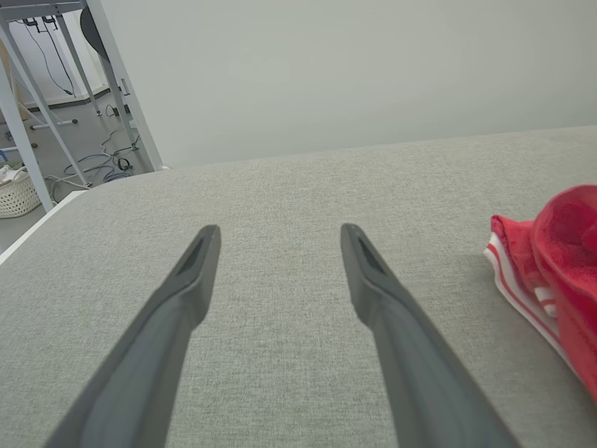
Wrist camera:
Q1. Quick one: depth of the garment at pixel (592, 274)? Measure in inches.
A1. 6.3 in

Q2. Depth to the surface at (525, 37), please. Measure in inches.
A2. 21.4 in

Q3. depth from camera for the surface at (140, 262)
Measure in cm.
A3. 28.1 cm

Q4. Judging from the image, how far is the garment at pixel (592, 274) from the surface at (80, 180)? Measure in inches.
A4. 68.0 in

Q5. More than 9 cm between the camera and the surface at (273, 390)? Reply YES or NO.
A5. YES

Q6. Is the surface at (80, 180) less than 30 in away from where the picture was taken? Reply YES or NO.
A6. NO

